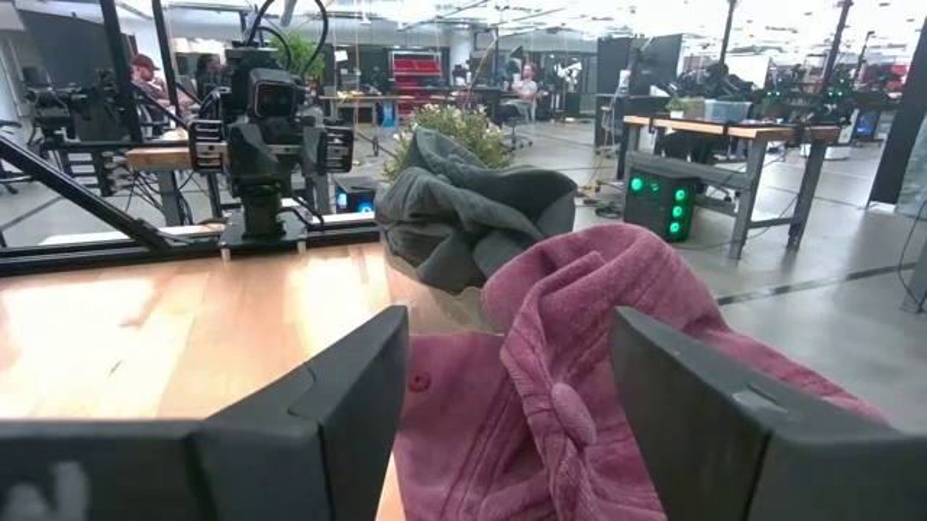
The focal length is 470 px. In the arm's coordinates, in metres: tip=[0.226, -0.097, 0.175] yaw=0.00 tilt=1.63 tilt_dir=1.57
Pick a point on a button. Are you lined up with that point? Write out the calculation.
Button: at (420, 382)
Going straight down, the gripper lands at: (506, 349)
Error right in the image ≈ -0.024 m
Error up in the image ≈ 0.056 m (as if seen from straight overhead; perspective puts the point's pixel below the landing spot)
Image right, in the arm's axes = (cos(yaw), sin(yaw)) = (cos(0.00), sin(0.00)) = (1.000, 0.000)
Image up, in the arm's axes = (-sin(yaw), cos(yaw)) = (0.000, 1.000)
Move = error right · image right + error up · image up = -0.024 · (1.000, 0.000) + 0.056 · (0.000, 1.000) = (-0.024, 0.056) m
Goal = tip + move = (0.226, -0.097) + (-0.024, 0.056) = (0.202, -0.041) m
Length of the move = √((-0.024)² + 0.056²) = 0.061 m
Lined up (within 0.02 m)? 0.061 ≥ 0.02, so no
